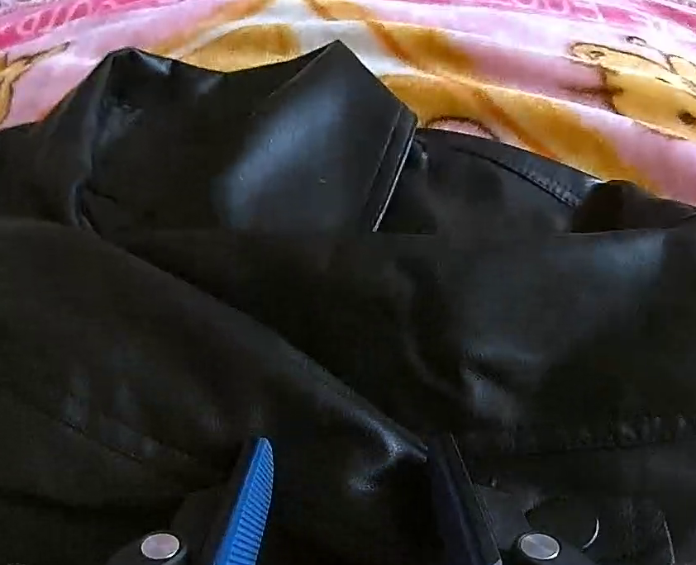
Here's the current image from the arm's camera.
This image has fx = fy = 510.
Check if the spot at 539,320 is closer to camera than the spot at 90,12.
Yes
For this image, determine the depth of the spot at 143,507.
Roughly 9.2 centimeters
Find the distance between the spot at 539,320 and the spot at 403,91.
Roughly 17.0 centimeters
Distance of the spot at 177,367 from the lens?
Roughly 10.6 centimeters
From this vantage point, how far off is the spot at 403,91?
Roughly 24.5 centimeters
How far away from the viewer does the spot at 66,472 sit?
Roughly 9.6 centimeters
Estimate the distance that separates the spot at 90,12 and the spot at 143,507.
Roughly 49.8 centimeters
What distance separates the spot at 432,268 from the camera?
Roughly 11.8 centimeters
